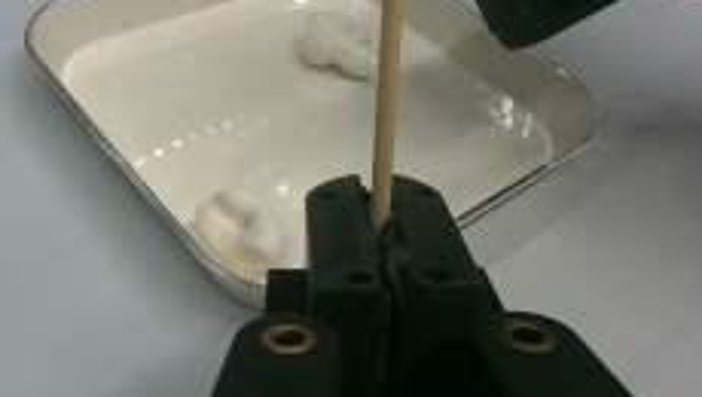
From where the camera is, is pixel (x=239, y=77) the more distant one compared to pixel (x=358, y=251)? Yep
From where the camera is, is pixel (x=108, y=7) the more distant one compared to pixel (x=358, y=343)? Yep
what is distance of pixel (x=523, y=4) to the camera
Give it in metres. 0.173m
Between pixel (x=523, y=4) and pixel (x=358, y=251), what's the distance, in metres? 0.113m
